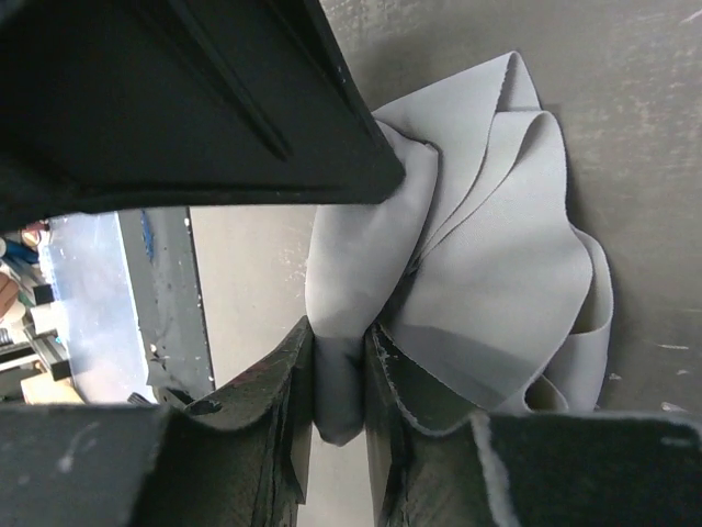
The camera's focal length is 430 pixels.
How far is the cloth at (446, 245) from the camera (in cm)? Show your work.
Physical size ≈ 7.1 cm
Endpoints: (308, 264), (572, 228)
Size in the image = √((572 - 308)² + (264 - 228)²) = 266 px
Depth = focal length · physical size / size in the image = 430 · 7.1 / 266 = 11.5 cm
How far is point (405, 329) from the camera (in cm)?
13.7
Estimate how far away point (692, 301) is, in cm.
8.6
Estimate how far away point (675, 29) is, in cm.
7.9
